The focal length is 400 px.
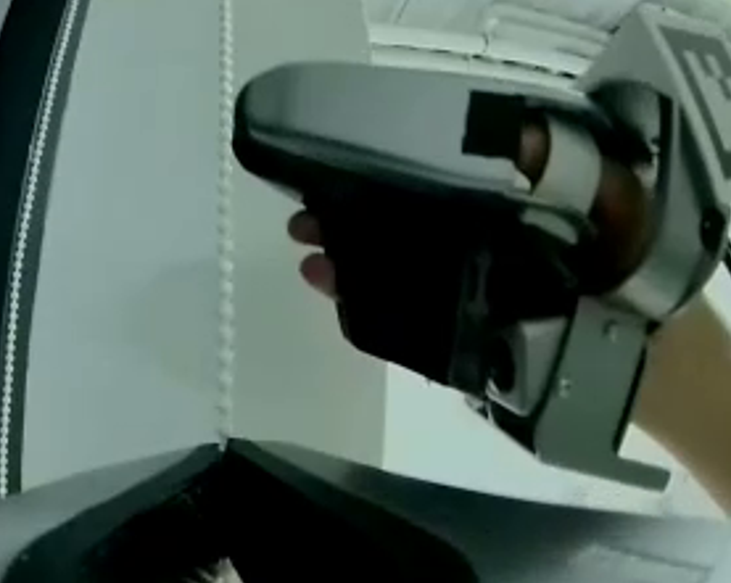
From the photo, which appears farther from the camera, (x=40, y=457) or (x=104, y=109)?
(x=104, y=109)

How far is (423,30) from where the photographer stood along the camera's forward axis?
1.58 m

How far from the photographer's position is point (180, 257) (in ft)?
0.73

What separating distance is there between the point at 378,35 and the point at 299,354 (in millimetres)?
1678

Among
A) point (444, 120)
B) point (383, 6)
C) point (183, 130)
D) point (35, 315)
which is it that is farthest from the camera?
point (383, 6)

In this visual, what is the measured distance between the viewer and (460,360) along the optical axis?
153 mm

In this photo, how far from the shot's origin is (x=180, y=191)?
0.23 m

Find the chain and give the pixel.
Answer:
[225,220]

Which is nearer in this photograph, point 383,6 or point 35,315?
point 35,315

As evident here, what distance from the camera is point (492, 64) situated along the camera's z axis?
1.79 m

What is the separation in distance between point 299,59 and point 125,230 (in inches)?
6.94

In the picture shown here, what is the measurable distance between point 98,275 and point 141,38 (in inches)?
7.27

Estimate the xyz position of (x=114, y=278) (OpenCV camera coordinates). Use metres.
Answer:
(-0.149, -0.006, 0.207)

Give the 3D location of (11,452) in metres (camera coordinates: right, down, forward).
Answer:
(-0.190, 0.101, 0.159)

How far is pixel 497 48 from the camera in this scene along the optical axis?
166.3 cm

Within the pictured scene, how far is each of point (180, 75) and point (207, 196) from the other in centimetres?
9.7

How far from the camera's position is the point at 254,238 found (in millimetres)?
236

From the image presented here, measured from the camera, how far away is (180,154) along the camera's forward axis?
0.23 metres
